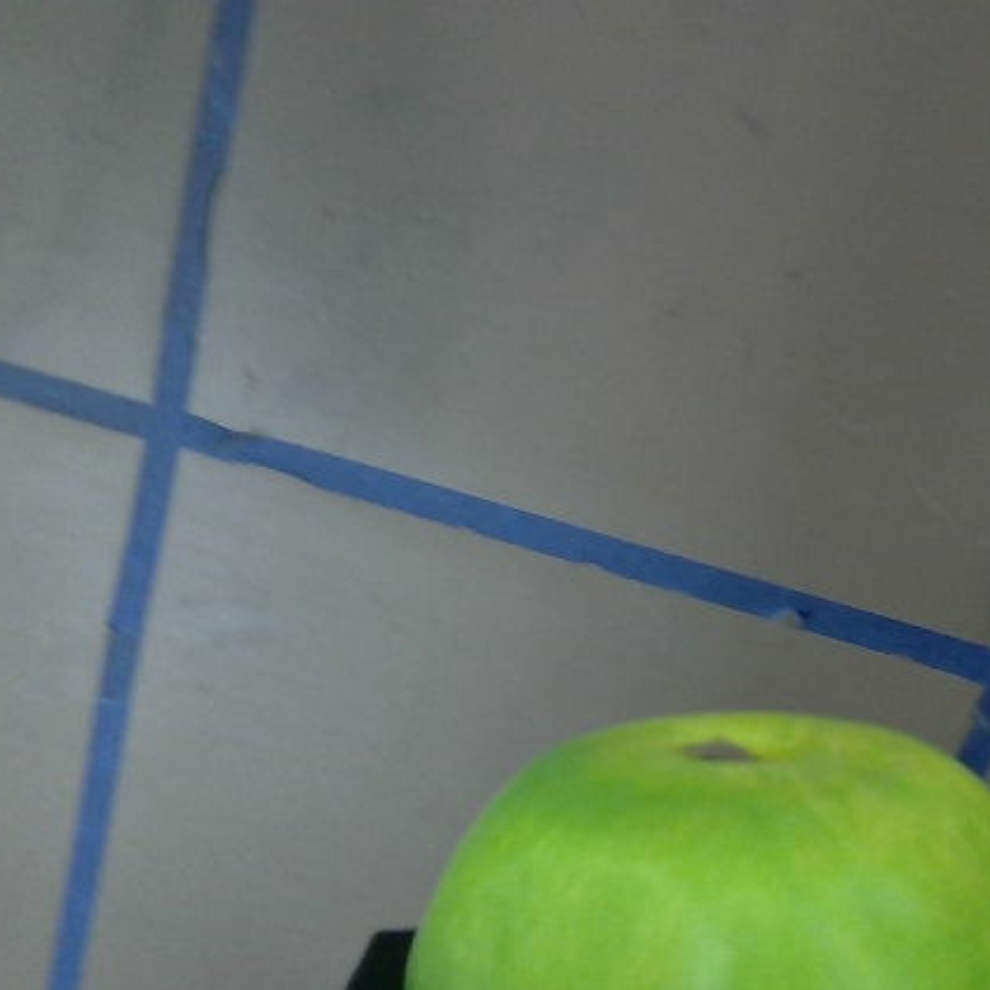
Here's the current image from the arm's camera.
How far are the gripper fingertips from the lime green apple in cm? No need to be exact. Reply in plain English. Distance from the fingertips to the lime green apple: 3 centimetres.
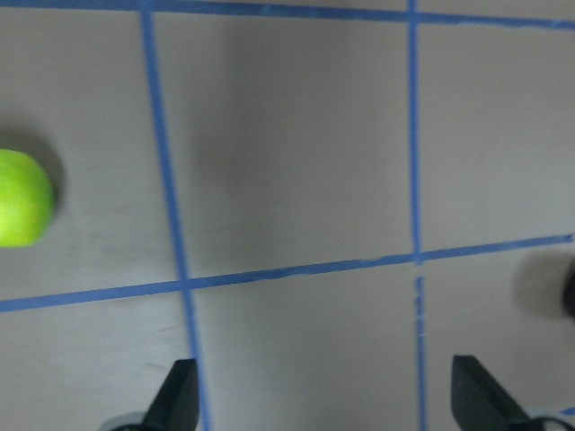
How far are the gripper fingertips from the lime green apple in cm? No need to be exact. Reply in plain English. Distance from the fingertips to the lime green apple: 24 centimetres.
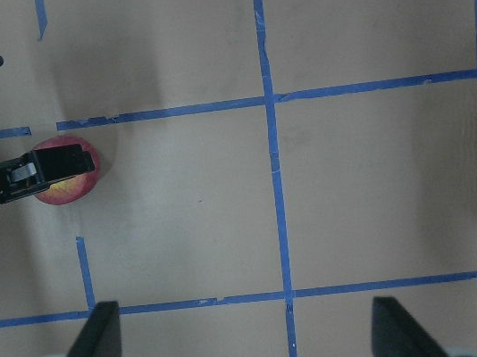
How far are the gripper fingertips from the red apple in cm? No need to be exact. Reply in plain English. Distance from the fingertips to the red apple: 33 centimetres.
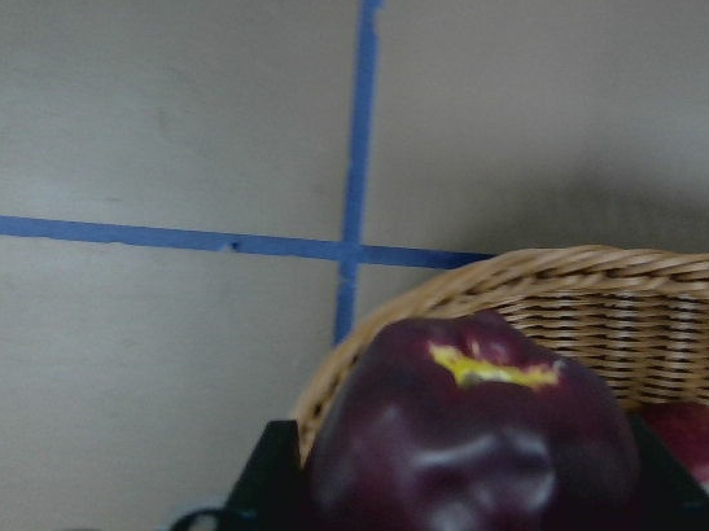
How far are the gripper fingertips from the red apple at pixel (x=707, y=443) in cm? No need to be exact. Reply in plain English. Distance from the fingertips to the red apple at pixel (x=707, y=443): 18 centimetres.
